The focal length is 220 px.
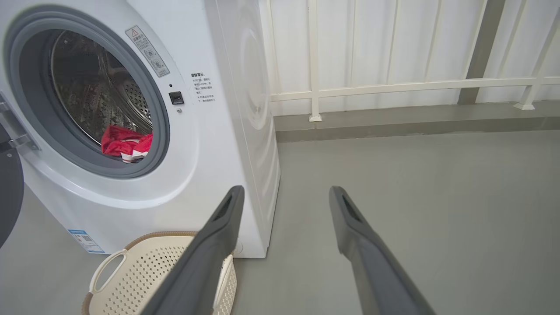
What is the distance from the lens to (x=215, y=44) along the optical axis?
33.1 cm

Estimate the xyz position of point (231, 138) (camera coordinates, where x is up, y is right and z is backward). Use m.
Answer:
(0.035, -0.086, -0.400)

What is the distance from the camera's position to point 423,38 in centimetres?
102.4

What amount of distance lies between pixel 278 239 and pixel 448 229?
500 millimetres

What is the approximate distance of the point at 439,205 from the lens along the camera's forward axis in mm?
677

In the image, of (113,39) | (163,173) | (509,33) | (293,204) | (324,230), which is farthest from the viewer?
(509,33)

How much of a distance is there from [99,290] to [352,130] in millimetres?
1123

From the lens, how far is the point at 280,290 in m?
0.527

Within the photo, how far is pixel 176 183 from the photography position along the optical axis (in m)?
0.497

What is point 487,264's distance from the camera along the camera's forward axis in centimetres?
49.8

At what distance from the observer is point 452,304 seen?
0.441 meters

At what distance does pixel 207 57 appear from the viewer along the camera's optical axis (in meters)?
0.331

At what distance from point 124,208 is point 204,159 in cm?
29.2

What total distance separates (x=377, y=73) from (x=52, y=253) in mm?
1612

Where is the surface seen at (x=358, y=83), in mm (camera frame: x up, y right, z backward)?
(406, 442, -1160)

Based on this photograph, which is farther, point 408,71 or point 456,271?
point 408,71

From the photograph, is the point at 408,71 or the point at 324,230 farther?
the point at 408,71

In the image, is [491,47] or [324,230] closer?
[324,230]

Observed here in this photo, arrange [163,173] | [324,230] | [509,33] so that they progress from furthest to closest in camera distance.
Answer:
[509,33]
[324,230]
[163,173]

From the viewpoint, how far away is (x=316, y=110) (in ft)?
3.784

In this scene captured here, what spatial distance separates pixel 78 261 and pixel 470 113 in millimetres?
1798

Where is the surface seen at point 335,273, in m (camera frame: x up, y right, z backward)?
(-0.297, 0.149, -0.542)
